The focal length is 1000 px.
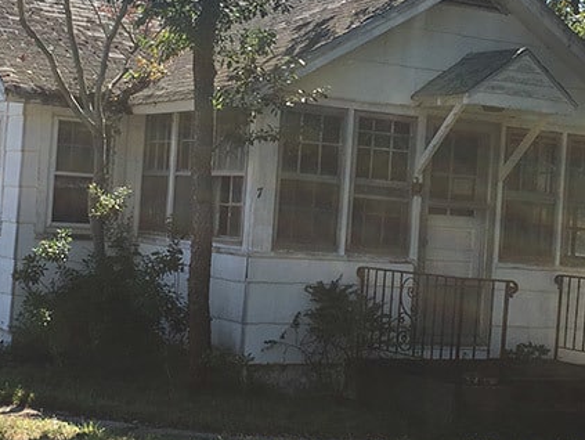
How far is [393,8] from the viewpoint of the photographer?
34.8 ft

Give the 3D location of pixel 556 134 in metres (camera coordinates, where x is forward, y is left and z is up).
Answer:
(12.14, -3.16, 1.02)

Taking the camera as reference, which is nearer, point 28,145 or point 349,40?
point 349,40

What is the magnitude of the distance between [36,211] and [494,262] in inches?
219

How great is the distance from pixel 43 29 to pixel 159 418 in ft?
21.1

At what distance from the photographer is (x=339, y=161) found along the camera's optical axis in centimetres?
1097

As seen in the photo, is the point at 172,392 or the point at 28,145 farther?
the point at 28,145

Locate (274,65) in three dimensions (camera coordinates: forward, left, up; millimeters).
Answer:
(10000, 181, 1550)

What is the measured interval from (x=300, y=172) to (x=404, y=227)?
147 cm

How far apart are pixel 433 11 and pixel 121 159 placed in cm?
435

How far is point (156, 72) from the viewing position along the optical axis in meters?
12.0

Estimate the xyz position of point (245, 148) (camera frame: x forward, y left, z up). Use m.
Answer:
(10.68, 0.51, 0.76)

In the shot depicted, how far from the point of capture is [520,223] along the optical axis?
1215 centimetres

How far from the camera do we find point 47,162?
1234 centimetres

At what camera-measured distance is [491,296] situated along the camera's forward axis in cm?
1146

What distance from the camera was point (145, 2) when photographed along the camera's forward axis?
11.6 meters

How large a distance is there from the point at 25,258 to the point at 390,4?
16.5 feet

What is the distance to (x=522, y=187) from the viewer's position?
39.7ft

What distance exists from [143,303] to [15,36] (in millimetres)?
4612

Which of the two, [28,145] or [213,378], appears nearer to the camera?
[213,378]

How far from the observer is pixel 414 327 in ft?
35.3
